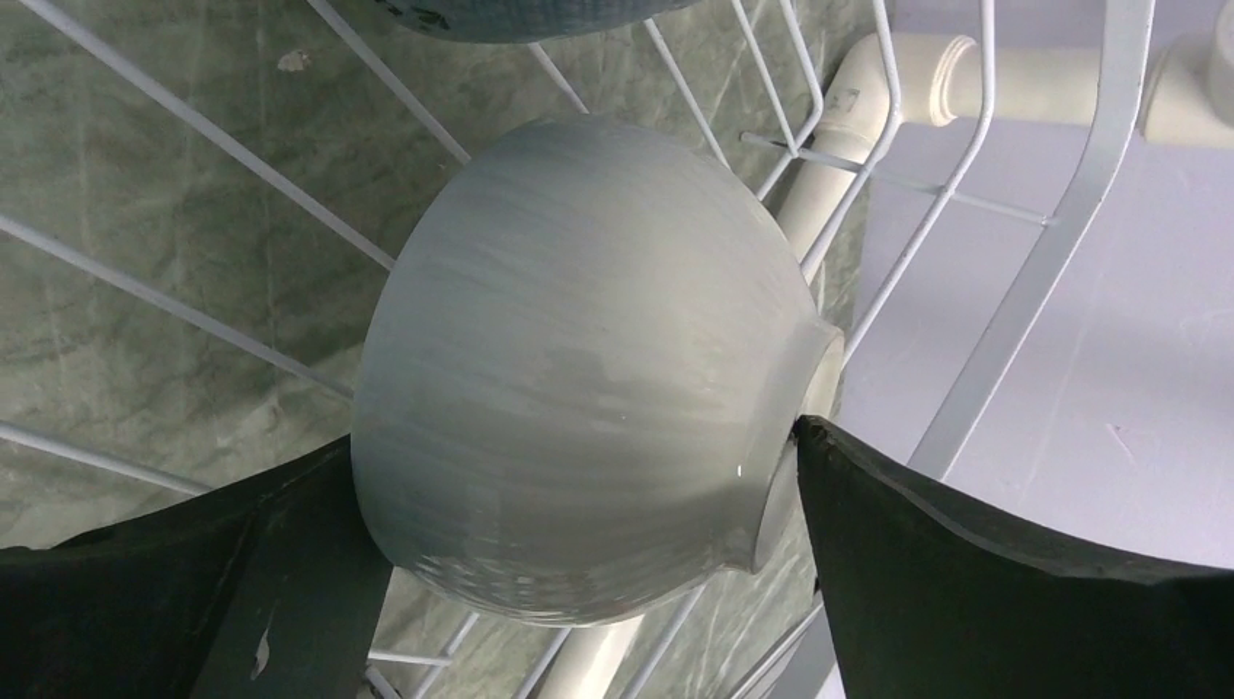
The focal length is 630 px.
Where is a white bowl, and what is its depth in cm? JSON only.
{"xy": [581, 350], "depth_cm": 9.9}
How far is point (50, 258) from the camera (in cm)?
12.0
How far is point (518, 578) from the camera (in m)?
0.106
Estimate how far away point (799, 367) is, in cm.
11.8
